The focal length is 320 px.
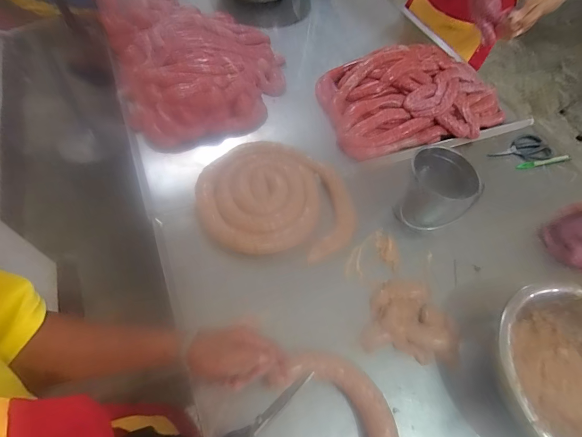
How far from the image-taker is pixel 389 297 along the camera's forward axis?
0.582 meters

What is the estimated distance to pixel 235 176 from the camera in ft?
2.194

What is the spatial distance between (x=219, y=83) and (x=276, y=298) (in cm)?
53.3

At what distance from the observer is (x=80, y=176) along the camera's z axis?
63.04 inches

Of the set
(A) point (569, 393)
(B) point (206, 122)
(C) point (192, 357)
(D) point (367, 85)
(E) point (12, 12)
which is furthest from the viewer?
(E) point (12, 12)

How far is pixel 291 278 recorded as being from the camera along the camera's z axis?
0.597m

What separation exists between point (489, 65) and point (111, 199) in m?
2.663

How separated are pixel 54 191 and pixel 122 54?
100.3cm

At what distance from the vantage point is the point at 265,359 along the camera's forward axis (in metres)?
0.402

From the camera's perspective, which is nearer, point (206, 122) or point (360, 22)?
point (206, 122)

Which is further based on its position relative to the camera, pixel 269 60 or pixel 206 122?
pixel 269 60

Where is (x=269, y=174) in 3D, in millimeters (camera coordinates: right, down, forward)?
(-46, -93, 676)

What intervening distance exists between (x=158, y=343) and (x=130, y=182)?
1.476 metres

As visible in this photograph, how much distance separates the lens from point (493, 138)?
2.861ft

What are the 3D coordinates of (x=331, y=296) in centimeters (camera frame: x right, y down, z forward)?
(7.4, 14.5, 58.5)

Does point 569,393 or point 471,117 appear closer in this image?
point 569,393

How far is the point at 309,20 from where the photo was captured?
1.158 meters

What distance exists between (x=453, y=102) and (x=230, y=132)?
585mm

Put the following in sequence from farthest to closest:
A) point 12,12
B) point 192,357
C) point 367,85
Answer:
point 12,12
point 367,85
point 192,357

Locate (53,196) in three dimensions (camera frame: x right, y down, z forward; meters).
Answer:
(-1.155, -0.106, 1.522)

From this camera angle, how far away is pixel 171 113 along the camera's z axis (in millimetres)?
747

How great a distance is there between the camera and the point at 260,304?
1.910 ft

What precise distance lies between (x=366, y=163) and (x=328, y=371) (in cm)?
47.7
